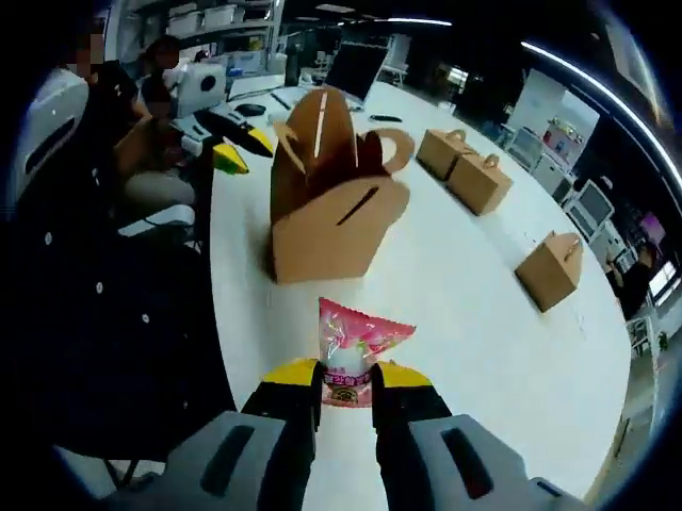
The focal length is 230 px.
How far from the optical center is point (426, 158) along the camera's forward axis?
0.44m

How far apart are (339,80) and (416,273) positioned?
2.794ft

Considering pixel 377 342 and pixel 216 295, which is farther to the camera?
pixel 216 295

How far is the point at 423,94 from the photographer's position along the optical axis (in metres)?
4.49

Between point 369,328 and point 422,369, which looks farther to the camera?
point 422,369

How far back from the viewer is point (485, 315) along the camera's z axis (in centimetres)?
24.6

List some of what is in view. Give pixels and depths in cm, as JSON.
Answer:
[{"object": "opened paper box", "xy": [325, 208], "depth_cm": 15.7}, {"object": "pink packet", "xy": [355, 353], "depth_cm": 10.2}]

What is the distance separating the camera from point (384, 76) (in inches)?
177.23

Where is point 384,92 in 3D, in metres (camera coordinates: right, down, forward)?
(0.220, -0.970, 1.049)

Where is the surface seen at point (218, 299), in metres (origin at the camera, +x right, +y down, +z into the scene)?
(-0.131, 0.044, 0.202)

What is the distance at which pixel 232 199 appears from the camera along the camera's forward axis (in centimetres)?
29.1

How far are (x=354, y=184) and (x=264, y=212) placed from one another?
182 mm

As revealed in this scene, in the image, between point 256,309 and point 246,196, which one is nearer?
point 256,309

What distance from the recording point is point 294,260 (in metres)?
0.20

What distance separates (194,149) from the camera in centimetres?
19.0

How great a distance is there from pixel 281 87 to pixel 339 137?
890mm

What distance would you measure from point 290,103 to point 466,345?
0.77 m

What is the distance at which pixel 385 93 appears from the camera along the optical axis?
3.366ft
